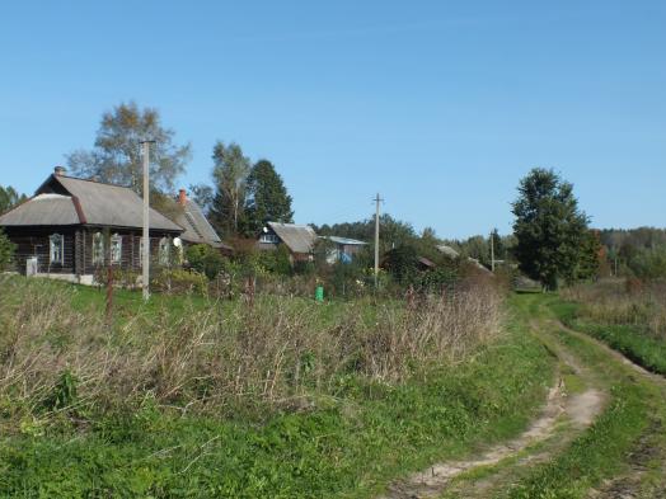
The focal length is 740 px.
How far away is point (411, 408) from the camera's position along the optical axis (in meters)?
10.5

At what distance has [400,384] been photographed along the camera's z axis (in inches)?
460

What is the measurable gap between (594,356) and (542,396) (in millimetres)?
7151

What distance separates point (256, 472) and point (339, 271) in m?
23.9

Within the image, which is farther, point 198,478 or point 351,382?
point 351,382

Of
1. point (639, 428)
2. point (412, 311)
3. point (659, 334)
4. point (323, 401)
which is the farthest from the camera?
point (659, 334)

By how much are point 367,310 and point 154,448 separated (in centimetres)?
784

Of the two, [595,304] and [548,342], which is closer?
[548,342]

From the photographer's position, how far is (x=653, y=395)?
14507 millimetres

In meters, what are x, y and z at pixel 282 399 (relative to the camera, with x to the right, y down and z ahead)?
(-0.62, 1.86, 9.23)

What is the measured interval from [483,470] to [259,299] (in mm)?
4418

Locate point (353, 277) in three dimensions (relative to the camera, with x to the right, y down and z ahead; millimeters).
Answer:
(863, 1150, 30562)

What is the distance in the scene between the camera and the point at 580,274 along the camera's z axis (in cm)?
5431

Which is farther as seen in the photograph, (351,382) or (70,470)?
(351,382)

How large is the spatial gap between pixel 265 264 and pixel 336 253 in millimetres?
8165

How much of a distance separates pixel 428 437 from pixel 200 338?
10.7ft

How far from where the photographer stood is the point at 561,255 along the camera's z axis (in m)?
52.8

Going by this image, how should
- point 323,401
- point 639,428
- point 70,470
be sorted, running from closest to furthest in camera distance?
point 70,470
point 323,401
point 639,428

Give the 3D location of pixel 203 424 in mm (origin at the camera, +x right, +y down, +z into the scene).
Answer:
(-1410, 1918, 8133)

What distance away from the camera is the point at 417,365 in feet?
41.5

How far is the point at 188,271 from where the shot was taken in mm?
33875

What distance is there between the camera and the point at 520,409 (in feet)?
40.9

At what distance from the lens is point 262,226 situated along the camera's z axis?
3108 inches
